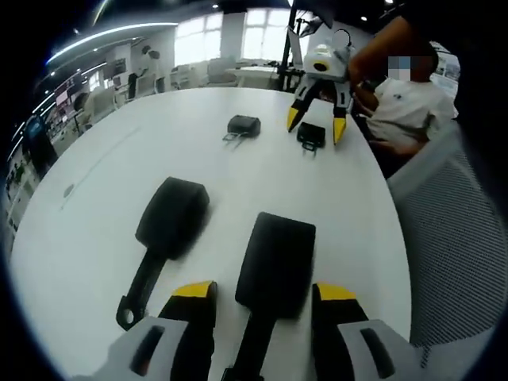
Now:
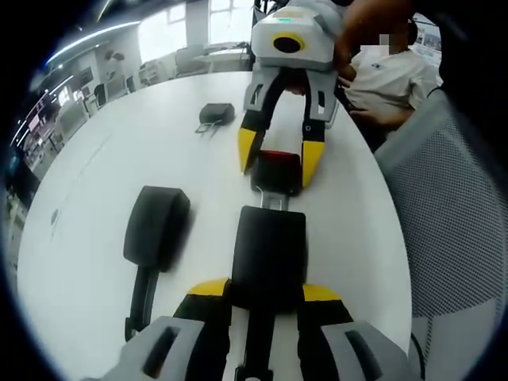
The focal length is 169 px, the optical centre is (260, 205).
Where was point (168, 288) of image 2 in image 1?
[172, 278]
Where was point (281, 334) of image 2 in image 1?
[279, 339]
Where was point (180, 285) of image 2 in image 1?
[182, 277]
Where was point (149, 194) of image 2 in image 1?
[172, 185]
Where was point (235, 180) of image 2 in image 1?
[256, 187]
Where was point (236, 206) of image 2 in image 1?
[254, 211]
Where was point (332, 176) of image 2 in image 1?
[346, 197]
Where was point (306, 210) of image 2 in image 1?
[319, 224]
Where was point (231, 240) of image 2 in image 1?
[244, 241]
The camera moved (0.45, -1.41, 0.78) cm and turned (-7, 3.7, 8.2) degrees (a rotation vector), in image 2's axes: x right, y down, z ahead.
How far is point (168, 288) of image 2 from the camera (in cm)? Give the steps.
Match in image 1: (172, 278)
Lens distortion: too large to triangulate
Depth ≈ 11.7 cm
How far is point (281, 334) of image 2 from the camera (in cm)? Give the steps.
Match in image 1: (279, 339)
Lens distortion: too large to triangulate
Depth ≈ 10.1 cm
